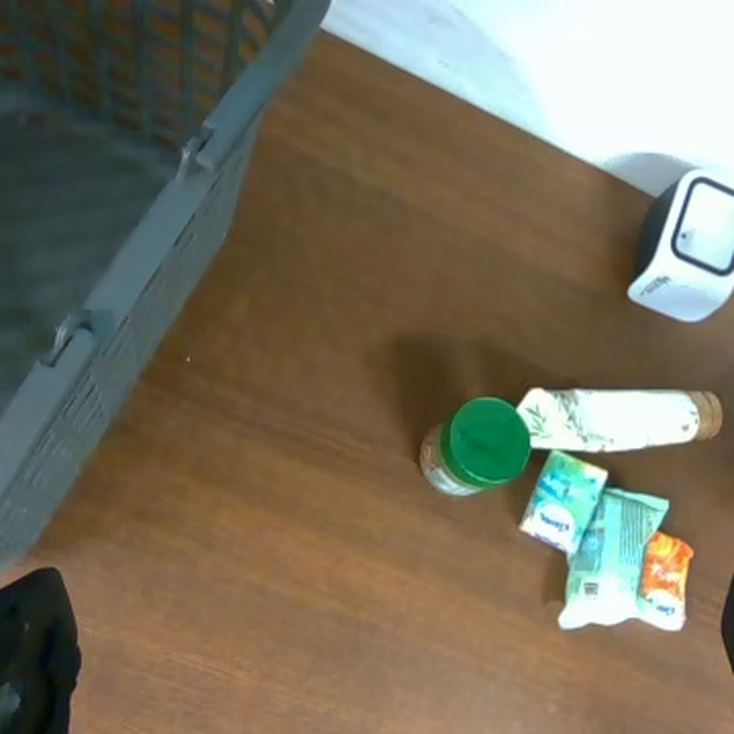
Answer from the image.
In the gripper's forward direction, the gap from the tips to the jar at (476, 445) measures 35.5 centimetres.
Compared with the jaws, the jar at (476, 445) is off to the right.
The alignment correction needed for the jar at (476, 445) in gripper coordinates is 5.3 centimetres to the right and 20.1 centimetres down.
